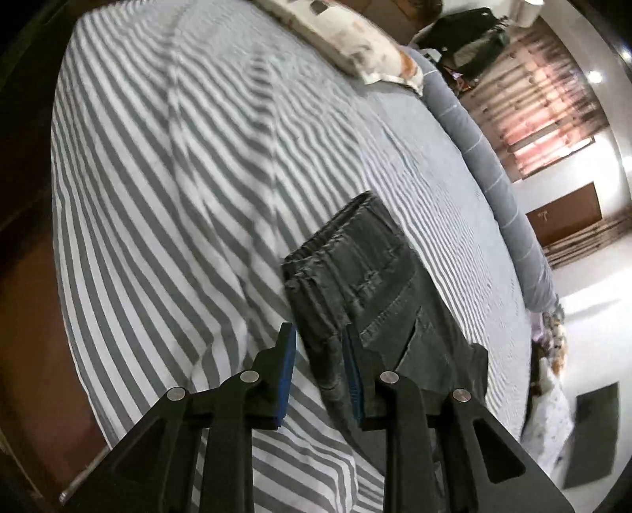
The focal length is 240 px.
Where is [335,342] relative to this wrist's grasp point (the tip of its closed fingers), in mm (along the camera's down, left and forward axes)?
(15, -12, 22)

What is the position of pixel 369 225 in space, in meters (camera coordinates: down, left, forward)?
(-0.033, -0.042, 0.191)

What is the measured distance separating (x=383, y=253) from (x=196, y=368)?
0.522 feet

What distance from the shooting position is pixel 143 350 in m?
0.10

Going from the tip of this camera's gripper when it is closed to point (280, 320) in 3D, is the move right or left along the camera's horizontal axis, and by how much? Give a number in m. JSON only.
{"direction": "left", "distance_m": 0.023}

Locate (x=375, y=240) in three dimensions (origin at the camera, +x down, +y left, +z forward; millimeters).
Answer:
(-21, -47, 192)

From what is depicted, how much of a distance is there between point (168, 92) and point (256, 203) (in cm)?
13.6

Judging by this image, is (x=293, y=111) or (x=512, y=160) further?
(x=512, y=160)

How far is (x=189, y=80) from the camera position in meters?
0.15

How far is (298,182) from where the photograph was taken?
20.0cm

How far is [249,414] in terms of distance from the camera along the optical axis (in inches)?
2.37

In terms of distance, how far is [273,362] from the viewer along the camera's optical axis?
0.276 feet

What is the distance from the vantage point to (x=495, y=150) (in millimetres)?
2349

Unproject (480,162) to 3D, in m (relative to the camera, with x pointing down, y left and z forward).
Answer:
(-0.442, -0.692, 0.790)

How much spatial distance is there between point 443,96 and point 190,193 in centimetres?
107.4

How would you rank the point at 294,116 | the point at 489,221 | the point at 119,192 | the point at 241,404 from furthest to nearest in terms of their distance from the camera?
the point at 489,221, the point at 294,116, the point at 119,192, the point at 241,404

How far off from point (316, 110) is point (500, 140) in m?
3.49

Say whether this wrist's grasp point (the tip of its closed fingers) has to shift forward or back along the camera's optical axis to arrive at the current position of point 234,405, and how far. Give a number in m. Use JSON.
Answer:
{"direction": "back", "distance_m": 0.071}

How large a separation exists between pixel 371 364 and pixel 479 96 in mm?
3679

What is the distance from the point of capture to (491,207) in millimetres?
860

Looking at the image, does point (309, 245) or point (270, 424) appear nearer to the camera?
point (270, 424)

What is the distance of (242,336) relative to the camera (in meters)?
0.13

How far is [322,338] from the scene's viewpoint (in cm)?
15.2

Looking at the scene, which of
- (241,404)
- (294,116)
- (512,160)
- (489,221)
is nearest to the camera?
(241,404)

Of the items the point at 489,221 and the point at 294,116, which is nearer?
the point at 294,116

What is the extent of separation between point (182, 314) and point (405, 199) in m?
0.29

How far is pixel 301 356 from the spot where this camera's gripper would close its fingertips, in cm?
3.5
